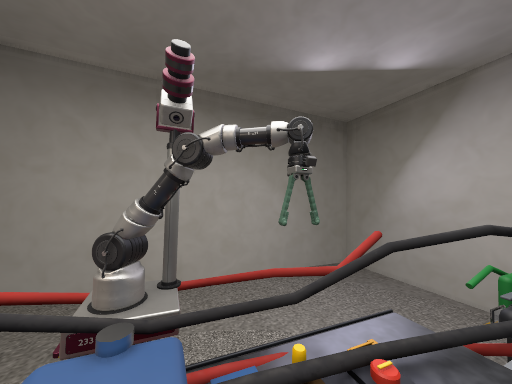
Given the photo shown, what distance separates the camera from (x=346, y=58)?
269.8 cm

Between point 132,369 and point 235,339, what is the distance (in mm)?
1939

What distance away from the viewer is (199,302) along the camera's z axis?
8.888 feet

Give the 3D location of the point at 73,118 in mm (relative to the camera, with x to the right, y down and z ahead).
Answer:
(-2477, -997, 2850)

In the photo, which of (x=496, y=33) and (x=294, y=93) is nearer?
(x=496, y=33)

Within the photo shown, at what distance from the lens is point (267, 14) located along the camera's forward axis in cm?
208.6

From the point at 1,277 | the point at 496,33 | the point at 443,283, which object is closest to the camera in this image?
the point at 496,33

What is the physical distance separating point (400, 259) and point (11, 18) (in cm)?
605.1

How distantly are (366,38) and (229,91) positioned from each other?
6.863 feet

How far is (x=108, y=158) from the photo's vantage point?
2.995 metres

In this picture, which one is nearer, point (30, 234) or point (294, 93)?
point (30, 234)

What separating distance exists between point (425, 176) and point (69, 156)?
17.133ft

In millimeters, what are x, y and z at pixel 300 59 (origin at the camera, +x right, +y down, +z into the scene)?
(580, -1727, 2737)

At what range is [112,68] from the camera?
3021 millimetres

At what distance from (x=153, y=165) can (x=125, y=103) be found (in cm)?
97.3

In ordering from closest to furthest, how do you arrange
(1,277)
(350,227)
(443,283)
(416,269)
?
1. (1,277)
2. (443,283)
3. (416,269)
4. (350,227)

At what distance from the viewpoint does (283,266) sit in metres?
4.075

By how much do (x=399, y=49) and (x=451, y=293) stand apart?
10.988ft

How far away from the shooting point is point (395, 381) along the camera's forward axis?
524 millimetres

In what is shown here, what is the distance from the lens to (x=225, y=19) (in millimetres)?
2156

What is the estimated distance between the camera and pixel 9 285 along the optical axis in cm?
255.9

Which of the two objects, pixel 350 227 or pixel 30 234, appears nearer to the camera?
pixel 30 234

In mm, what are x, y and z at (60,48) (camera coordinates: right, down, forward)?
(-2453, -1801, 2635)
